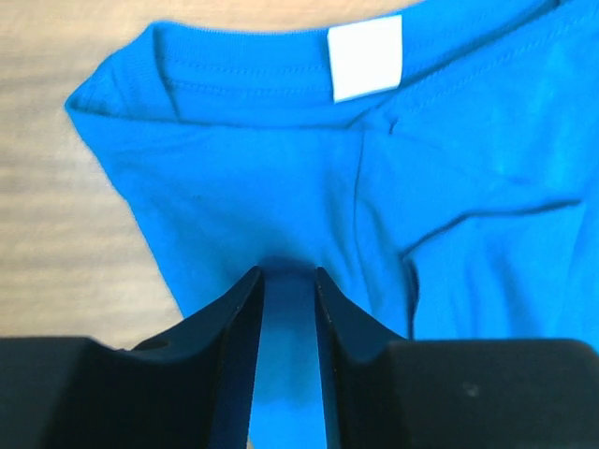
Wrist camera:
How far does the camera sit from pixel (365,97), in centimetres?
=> approximately 13.7 cm
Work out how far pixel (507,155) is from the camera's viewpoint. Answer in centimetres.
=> approximately 14.9 cm
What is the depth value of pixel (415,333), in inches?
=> approximately 6.4 in
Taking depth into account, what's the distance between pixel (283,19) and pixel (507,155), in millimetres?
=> approximately 103 mm
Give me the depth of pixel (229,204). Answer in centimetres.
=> approximately 14.0 cm
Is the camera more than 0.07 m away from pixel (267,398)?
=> yep
